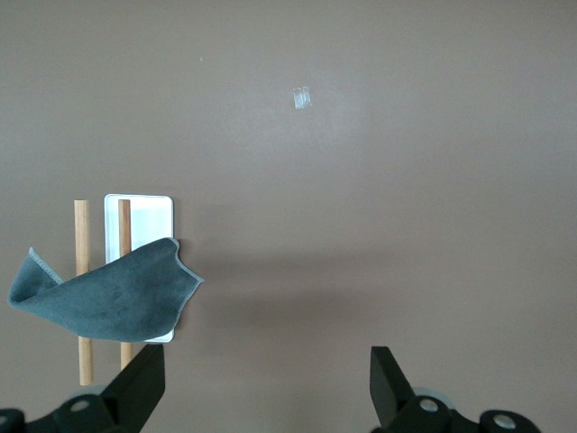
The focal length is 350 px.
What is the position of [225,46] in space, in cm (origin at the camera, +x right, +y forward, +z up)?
(-9.7, 51.2, 25.6)

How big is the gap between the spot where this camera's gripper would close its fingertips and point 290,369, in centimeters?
45.7

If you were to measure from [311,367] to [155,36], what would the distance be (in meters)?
0.571

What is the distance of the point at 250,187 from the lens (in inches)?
21.26

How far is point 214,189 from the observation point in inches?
21.30

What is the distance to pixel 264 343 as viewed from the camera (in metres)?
0.576

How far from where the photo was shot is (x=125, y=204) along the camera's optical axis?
442 mm

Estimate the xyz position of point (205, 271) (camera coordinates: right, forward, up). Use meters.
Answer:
(-0.138, 0.560, -0.081)

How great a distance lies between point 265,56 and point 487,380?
63.2cm

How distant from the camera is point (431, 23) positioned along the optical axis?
19.88 inches

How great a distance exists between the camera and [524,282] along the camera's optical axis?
558mm

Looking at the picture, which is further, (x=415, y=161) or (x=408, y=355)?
(x=408, y=355)

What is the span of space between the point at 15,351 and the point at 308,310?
0.498 m

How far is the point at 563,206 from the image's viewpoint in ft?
1.771

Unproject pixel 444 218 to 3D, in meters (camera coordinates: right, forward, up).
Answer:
(0.238, 0.544, 0.003)

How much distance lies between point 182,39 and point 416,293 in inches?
20.90

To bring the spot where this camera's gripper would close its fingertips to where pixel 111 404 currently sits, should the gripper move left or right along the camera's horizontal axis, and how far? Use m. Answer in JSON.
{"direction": "left", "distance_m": 0.048}

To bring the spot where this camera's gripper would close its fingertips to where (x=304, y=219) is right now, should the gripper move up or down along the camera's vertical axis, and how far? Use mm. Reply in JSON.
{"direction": "up", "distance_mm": 64}

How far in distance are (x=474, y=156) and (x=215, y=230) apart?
41.5 centimetres

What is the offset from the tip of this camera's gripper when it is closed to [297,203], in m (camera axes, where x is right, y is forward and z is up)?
(0.019, 0.378, 0.089)

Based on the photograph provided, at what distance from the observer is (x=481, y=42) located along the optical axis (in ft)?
1.666

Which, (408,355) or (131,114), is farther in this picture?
(408,355)

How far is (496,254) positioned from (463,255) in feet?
0.171

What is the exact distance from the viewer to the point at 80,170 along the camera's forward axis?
53.8cm

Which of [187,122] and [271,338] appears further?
[271,338]
